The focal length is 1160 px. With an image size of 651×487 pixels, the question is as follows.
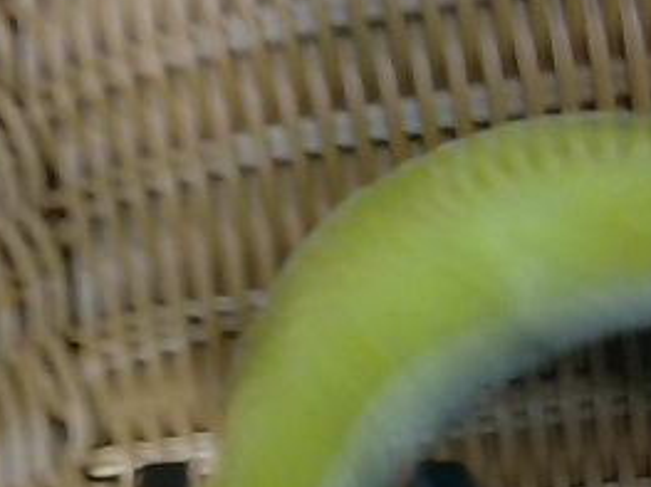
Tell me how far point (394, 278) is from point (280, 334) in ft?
0.060

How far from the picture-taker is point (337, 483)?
0.141m

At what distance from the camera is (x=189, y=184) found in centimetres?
20.4

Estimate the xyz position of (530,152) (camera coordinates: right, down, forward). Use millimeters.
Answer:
(27, -12, 154)

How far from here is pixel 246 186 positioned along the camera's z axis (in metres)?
0.203

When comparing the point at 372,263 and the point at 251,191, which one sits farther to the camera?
the point at 251,191

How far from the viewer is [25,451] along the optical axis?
19.8cm

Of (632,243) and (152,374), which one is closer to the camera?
(632,243)

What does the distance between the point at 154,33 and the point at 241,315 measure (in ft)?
0.170

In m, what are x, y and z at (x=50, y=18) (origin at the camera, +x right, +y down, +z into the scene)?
(-0.048, -0.040, 0.200)

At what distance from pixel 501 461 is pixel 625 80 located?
0.068 metres

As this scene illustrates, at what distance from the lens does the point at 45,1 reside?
7.85 inches

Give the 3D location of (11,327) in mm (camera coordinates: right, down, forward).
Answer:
(-55, 15, 198)

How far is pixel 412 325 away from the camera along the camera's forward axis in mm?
139

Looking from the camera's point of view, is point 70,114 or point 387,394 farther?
point 70,114

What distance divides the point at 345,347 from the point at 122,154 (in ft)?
0.260

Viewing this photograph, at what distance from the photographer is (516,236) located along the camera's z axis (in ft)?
0.454

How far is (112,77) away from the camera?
0.202m

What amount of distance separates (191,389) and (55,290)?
0.100 feet

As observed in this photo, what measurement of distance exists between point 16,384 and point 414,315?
0.088 meters

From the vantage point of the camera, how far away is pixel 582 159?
144 mm
